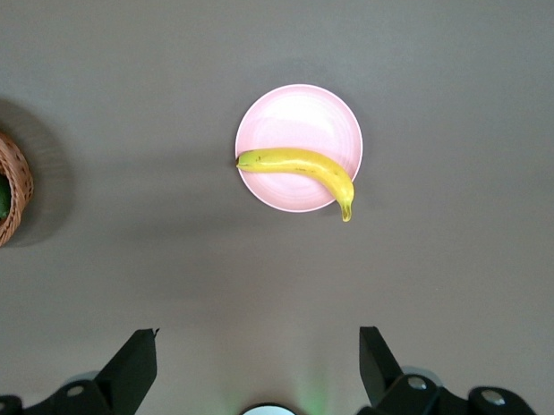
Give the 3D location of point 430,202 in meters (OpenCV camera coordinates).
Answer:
(0.262, -0.008, 0.589)

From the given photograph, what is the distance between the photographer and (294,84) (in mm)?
533

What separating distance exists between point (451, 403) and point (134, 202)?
56.5 centimetres

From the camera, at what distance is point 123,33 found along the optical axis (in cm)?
50.9

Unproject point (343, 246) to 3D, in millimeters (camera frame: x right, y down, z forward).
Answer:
(116, 69, 609)

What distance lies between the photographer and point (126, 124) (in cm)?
54.6

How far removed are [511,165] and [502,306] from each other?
0.273 m

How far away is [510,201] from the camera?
0.590 meters

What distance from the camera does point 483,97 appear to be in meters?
0.542

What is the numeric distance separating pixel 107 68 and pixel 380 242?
1.719ft

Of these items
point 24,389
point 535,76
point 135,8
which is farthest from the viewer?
point 24,389

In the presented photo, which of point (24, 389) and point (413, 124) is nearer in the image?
point (413, 124)

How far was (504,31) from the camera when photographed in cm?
51.6

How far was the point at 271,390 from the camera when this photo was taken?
2.281ft

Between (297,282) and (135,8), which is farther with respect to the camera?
(297,282)

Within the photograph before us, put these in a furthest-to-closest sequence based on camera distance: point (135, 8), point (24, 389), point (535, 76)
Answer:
point (24, 389) > point (535, 76) > point (135, 8)

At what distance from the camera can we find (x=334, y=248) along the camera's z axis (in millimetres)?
610

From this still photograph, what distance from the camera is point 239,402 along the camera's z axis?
0.703 m

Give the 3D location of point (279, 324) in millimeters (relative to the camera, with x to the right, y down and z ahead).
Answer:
(5, 220, 652)

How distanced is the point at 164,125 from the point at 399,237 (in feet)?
1.436

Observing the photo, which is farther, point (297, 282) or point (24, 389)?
point (24, 389)

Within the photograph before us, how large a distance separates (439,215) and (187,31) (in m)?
0.505

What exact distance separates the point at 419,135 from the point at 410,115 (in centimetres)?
3.6
